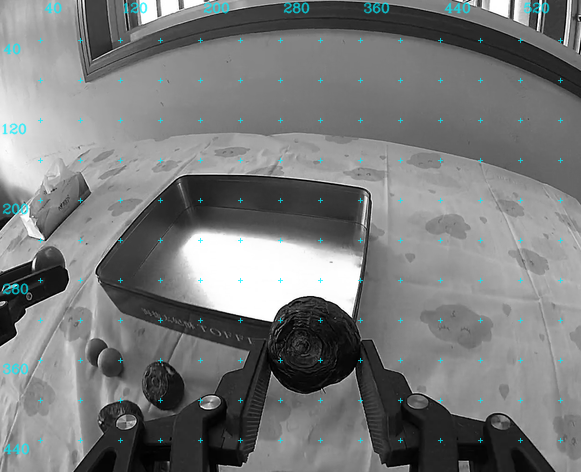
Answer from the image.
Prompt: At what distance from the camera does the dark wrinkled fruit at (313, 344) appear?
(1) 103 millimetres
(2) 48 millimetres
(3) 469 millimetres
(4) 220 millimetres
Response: 1

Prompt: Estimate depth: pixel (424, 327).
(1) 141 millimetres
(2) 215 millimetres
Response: 2

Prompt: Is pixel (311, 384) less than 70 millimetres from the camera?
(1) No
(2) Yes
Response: 1

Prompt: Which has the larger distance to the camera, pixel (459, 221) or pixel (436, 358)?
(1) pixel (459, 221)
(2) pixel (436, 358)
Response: 1

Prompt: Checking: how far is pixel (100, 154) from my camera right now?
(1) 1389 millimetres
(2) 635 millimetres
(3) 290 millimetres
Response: 2

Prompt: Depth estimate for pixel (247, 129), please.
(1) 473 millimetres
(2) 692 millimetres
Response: 2

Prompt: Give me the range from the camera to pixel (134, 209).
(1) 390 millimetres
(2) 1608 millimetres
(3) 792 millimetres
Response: 1

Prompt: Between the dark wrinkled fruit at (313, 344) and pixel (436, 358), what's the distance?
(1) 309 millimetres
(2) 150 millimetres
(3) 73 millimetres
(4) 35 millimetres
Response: 2

